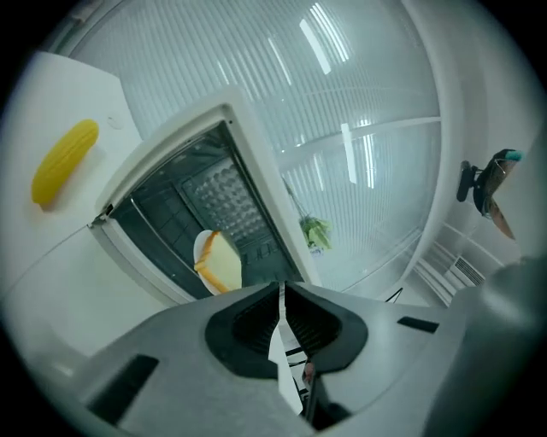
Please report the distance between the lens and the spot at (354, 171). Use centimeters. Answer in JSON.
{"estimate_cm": 45.5}

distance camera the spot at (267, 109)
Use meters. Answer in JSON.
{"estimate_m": 0.306}

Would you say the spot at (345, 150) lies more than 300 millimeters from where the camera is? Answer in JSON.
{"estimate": true}

